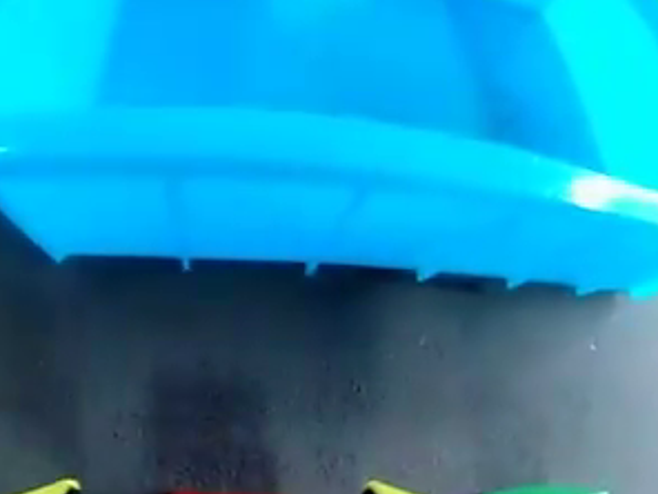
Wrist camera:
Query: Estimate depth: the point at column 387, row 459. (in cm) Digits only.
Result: 12.1
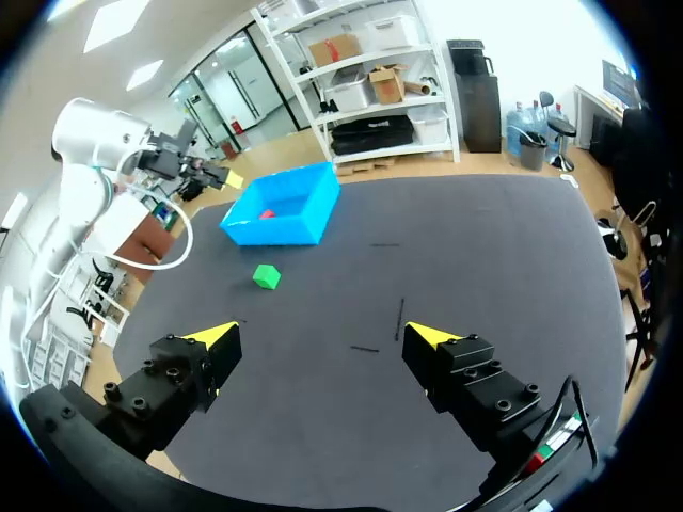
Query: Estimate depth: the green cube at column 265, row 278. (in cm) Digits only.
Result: 36.0
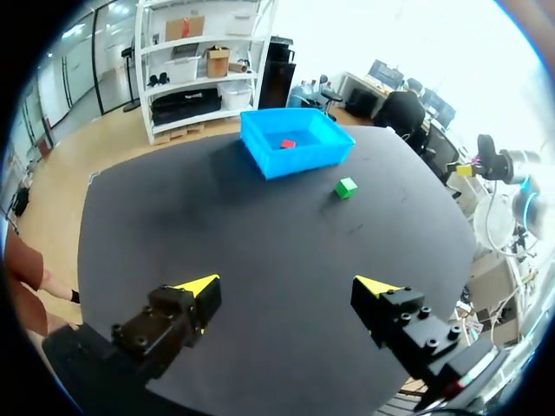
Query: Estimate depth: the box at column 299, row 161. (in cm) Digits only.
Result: 35.6
